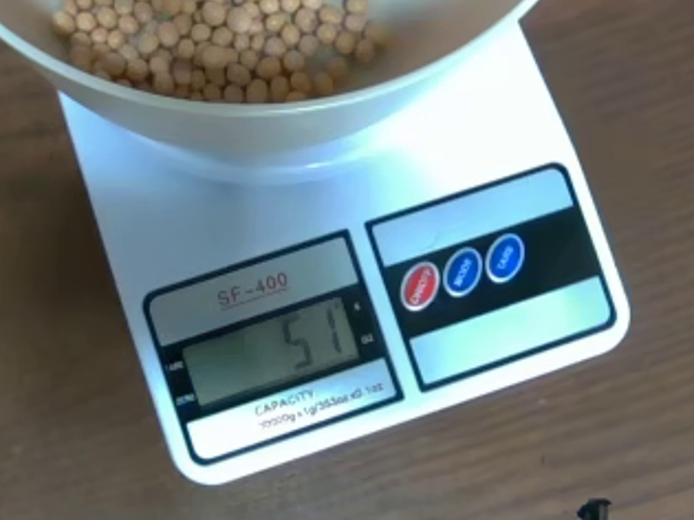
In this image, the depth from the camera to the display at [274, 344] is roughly 8.6 inches.
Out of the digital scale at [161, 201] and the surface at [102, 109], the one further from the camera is the digital scale at [161, 201].
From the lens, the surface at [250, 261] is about 8.7 inches away.
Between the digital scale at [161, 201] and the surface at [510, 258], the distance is 4.3 inches.
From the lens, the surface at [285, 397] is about 8.5 inches away.
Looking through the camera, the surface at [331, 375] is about 8.7 inches away.
